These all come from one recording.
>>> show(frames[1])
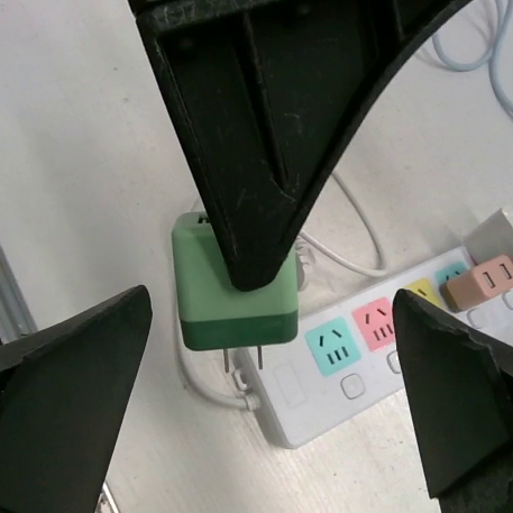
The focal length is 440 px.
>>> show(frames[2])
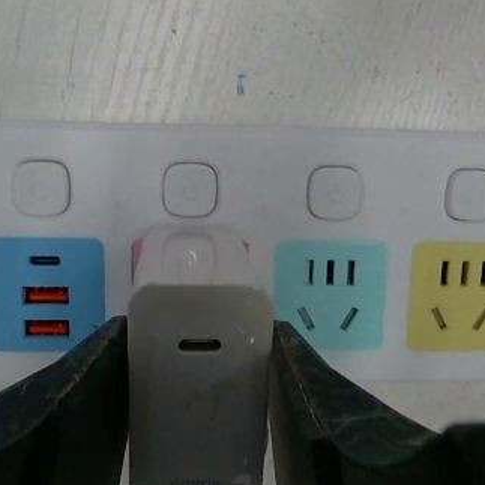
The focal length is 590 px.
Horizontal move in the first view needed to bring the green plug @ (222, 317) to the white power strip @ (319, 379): right.
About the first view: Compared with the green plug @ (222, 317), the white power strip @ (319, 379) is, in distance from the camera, farther.
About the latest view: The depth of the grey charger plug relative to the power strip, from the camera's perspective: closer.
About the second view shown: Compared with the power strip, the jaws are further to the left in the image.
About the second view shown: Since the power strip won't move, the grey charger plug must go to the right in the image to meet it.
